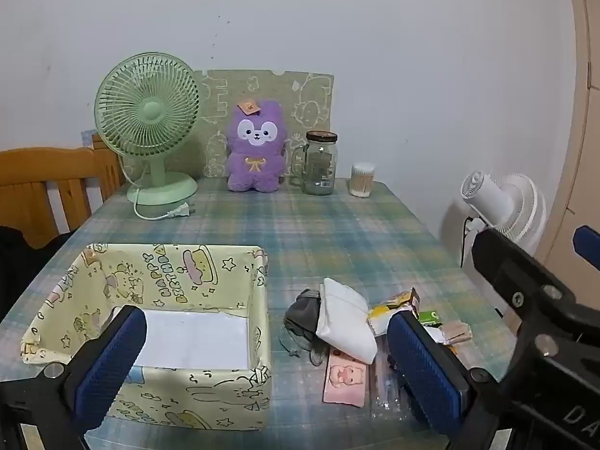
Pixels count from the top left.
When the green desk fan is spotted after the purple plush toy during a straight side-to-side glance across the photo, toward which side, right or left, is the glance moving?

left

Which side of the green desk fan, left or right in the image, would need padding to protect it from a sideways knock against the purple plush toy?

right

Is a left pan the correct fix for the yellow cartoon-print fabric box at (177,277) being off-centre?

yes

